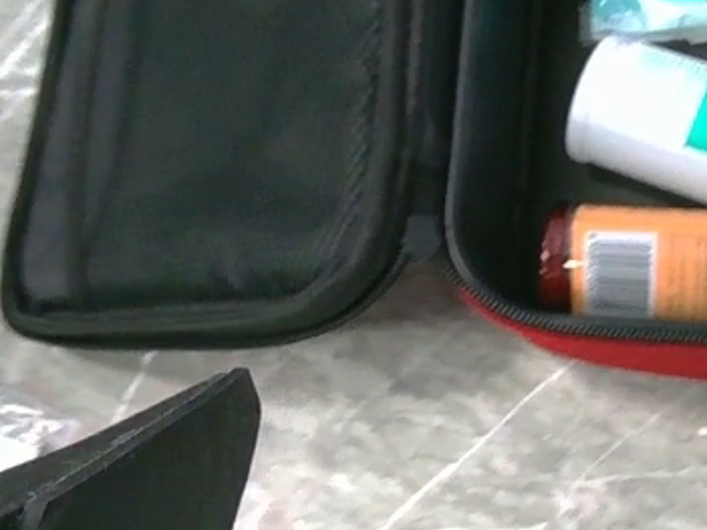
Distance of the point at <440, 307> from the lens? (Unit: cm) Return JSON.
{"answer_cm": 34.0}
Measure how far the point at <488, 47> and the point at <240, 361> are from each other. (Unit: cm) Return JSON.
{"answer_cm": 16.5}
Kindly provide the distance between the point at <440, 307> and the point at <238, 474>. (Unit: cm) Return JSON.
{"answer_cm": 19.9}
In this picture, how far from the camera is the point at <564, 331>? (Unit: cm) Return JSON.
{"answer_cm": 23.6}
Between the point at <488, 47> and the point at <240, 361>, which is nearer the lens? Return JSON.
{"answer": "point at <488, 47>"}
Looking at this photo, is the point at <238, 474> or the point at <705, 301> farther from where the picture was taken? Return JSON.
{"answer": "point at <705, 301>"}
